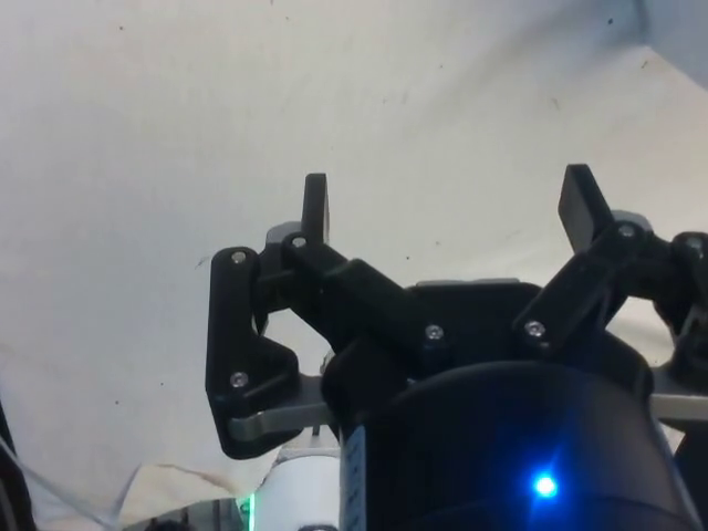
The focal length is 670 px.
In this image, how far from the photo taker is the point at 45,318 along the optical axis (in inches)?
26.54

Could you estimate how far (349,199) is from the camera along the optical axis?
2.048 ft

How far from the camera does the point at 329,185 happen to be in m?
0.61

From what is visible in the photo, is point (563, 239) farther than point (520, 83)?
Yes

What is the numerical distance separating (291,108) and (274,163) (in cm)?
5.2

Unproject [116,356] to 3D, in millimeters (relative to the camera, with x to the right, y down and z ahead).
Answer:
(-252, 83, 711)

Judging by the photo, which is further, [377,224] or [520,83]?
[377,224]

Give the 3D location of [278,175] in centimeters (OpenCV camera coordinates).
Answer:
(-7.0, -9.2, 60.4)

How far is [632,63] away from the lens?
22.41 inches

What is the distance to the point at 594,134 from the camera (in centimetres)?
60.5

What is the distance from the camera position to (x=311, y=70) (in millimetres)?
551

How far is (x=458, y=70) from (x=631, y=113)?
0.535 ft

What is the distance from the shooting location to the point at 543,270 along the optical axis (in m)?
0.69

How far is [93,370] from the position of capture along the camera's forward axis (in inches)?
28.30

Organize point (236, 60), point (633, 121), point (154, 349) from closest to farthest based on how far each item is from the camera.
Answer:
point (236, 60), point (633, 121), point (154, 349)

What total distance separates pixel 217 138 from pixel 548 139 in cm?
29.2

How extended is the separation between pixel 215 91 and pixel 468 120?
0.711 feet

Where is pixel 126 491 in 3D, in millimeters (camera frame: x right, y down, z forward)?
(-278, 259, 819)

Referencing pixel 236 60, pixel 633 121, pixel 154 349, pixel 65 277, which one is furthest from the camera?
pixel 154 349

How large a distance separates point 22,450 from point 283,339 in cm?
33.6

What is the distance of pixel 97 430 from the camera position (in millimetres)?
768

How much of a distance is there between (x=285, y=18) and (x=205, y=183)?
0.16 meters
